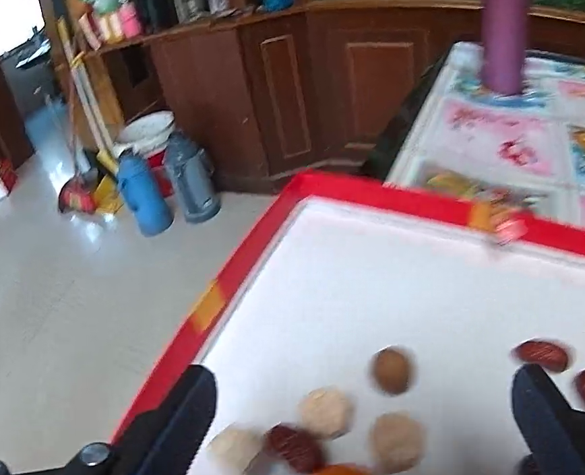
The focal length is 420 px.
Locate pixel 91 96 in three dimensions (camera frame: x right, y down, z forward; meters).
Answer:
(-0.967, -0.658, 1.712)

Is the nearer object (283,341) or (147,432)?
(147,432)

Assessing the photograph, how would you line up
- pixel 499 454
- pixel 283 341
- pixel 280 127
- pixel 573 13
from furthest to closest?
pixel 280 127
pixel 573 13
pixel 283 341
pixel 499 454

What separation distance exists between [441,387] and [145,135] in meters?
1.750

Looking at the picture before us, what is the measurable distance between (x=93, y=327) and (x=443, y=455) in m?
1.432

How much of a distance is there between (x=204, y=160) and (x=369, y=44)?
29.29 inches

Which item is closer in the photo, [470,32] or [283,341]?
[283,341]

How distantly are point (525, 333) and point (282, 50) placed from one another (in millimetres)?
1362

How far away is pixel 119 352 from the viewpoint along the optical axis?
1.236 m

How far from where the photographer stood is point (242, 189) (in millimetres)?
1727

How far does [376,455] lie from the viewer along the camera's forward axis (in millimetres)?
156

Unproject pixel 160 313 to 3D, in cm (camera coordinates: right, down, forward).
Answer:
(-44.9, 24.7, 133.1)

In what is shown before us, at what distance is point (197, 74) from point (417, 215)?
1372mm

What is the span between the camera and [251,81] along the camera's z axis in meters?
1.389

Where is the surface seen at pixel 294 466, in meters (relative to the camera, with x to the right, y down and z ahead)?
(-0.002, 0.101, 0.164)

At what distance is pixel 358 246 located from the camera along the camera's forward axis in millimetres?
272

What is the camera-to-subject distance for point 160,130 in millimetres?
1681

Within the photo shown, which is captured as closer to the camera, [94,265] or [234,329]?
[234,329]

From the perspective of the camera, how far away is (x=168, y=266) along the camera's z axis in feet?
4.910

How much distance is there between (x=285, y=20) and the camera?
4.222ft

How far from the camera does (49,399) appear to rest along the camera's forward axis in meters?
1.136

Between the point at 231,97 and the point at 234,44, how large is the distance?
216 millimetres

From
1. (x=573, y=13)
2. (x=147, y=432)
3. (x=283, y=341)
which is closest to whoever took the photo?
(x=147, y=432)
